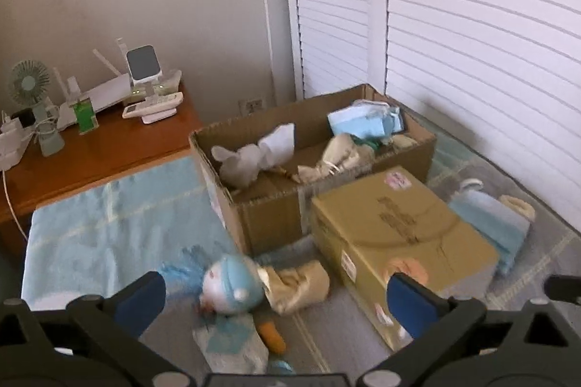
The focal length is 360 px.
A vertical line starts at the photo's centre and slides sideways. To cross the cardboard box at (380, 225) before reaching a side edge, which way should it slide, left or right?
(A) right (B) left
-> A
Would tapping the cardboard box at (380, 225) from the right move it closer to the middle of the image?
(A) no (B) yes
-> B
